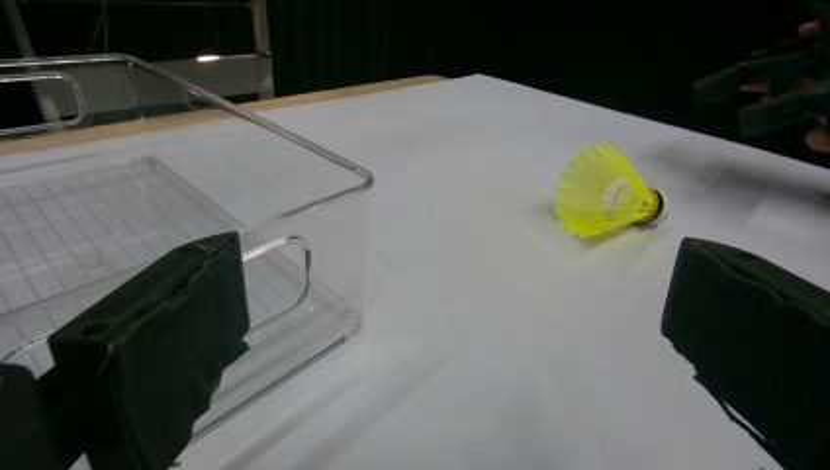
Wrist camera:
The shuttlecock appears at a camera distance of 29.3 cm.
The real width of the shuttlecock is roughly 6.3 cm.
